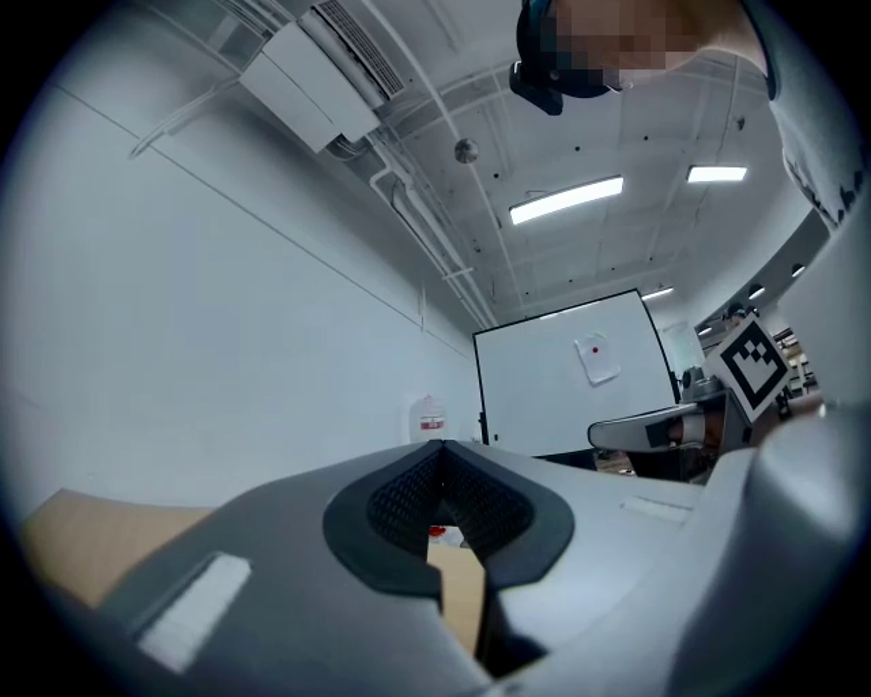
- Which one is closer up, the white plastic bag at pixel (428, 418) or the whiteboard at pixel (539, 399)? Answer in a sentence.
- The whiteboard is closer.
